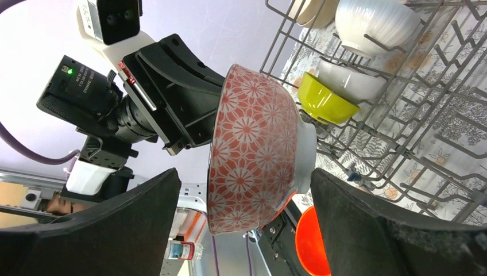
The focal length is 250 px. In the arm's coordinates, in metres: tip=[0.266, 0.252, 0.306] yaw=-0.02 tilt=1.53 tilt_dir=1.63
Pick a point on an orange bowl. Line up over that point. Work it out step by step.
Orange bowl: at (310, 246)
Where the gripper would land: (484, 234)
Offset right in the image ≈ -0.224 m
Offset up in the image ≈ 0.023 m (measured in the arm's xy plane; from this camera angle, the point appears below the landing spot)
Image right, in the arm's axes = (cos(yaw), sin(yaw)) = (cos(-0.02), sin(-0.02)) = (1.000, -0.020)
Image up, in the arm's axes = (-sin(yaw), cos(yaw)) = (0.020, 1.000)
Move = offset right × image right + offset up × image up = -0.224 × (1.000, -0.020) + 0.023 × (0.020, 1.000) = (-0.224, 0.027) m
Target = tip + move = (0.266, 0.252) + (-0.224, 0.027) = (0.042, 0.279) m
Distance to move = √((-0.224)² + 0.027²) = 0.226 m
Already lined up (within 0.02 m)? 0.226 ≥ 0.02, so no
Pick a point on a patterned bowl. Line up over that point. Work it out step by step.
Patterned bowl: at (262, 157)
Where the gripper would land: (484, 234)
Offset right in the image ≈ 0.024 m (measured in the arm's xy plane; from this camera angle, the point appears left of the landing spot)
Offset up in the image ≈ -0.005 m (measured in the arm's xy plane; from this camera angle, the point appears above the landing spot)
Image right, in the arm's axes = (cos(yaw), sin(yaw)) = (cos(-0.02), sin(-0.02)) = (1.000, -0.020)
Image up, in the arm's axes = (-sin(yaw), cos(yaw)) = (0.020, 1.000)
Move = offset right × image right + offset up × image up = 0.024 × (1.000, -0.020) + (-0.005) × (0.020, 1.000) = (0.024, -0.005) m
Target = tip + move = (0.266, 0.252) + (0.024, -0.005) = (0.290, 0.247) m
Distance to move = √(0.024² + (-0.005)²) = 0.025 m
Already lined up (within 0.02 m)? 0.025 ≥ 0.02, so no
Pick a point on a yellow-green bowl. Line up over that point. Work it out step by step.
Yellow-green bowl: at (323, 104)
Where the gripper would land: (484, 234)
Offset right in the image ≈ -0.071 m
Offset up in the image ≈ 0.192 m
Image right, in the arm's axes = (cos(yaw), sin(yaw)) = (cos(-0.02), sin(-0.02)) = (1.000, -0.020)
Image up, in the arm's axes = (-sin(yaw), cos(yaw)) = (0.020, 1.000)
Move = offset right × image right + offset up × image up = -0.071 × (1.000, -0.020) + 0.192 × (0.020, 1.000) = (-0.067, 0.193) m
Target = tip + move = (0.266, 0.252) + (-0.067, 0.193) = (0.199, 0.445) m
Distance to move = √((-0.067)² + 0.193²) = 0.204 m
Already lined up (within 0.02 m)? 0.204 ≥ 0.02, so no
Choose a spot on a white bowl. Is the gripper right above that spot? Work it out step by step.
White bowl: at (379, 18)
Where the gripper would land: (484, 234)
Offset right in the image ≈ 0.050 m (measured in the arm's xy plane; from this camera angle, the point appears left of the landing spot)
Offset up in the image ≈ 0.248 m
Image right, in the arm's axes = (cos(yaw), sin(yaw)) = (cos(-0.02), sin(-0.02)) = (1.000, -0.020)
Image up, in the arm's axes = (-sin(yaw), cos(yaw)) = (0.020, 1.000)
Move = offset right × image right + offset up × image up = 0.050 × (1.000, -0.020) + 0.248 × (0.020, 1.000) = (0.055, 0.247) m
Target = tip + move = (0.266, 0.252) + (0.055, 0.247) = (0.321, 0.499) m
Distance to move = √(0.055² + 0.247²) = 0.253 m
Lined up (within 0.02 m)? 0.253 ≥ 0.02, so no
